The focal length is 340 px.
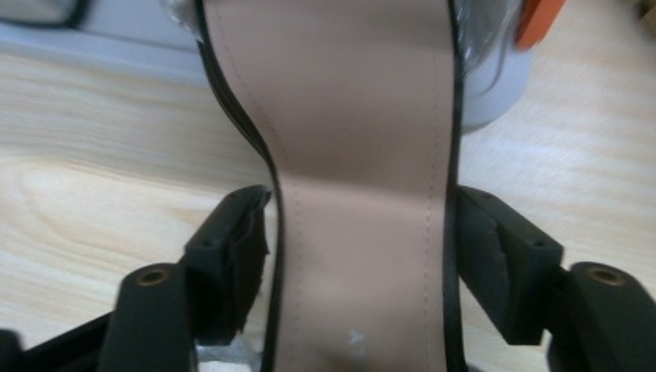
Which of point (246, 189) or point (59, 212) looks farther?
point (59, 212)

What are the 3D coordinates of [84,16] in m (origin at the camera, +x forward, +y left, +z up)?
(0.130, 0.093, 0.065)

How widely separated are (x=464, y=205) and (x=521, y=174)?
53mm

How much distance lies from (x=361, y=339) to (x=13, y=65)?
0.177 metres

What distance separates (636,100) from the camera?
0.407 feet

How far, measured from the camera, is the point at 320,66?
9.8 cm

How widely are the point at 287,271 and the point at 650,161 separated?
13.5 centimetres

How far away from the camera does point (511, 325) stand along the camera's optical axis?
2.81 inches

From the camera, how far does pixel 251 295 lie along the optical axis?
3.31 inches

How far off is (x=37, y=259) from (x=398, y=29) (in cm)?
16.4

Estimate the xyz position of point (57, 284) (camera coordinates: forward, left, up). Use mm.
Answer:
(138, 110, -40)

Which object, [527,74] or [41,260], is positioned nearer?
[527,74]

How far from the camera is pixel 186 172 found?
5.35 inches

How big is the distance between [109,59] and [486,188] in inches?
5.88

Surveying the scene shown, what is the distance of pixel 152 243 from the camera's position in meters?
0.136

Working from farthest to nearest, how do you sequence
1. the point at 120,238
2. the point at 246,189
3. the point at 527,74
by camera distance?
the point at 120,238
the point at 527,74
the point at 246,189

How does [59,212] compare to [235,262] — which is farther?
[59,212]

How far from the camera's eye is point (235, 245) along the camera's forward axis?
0.242 ft

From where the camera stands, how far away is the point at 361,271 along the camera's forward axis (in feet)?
0.260

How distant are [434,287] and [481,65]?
0.080 m

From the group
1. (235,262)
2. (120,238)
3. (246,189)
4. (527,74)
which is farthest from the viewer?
(120,238)

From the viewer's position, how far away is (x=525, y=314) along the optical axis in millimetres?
70

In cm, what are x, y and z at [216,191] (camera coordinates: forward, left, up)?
(13.4, 4.4, -0.2)
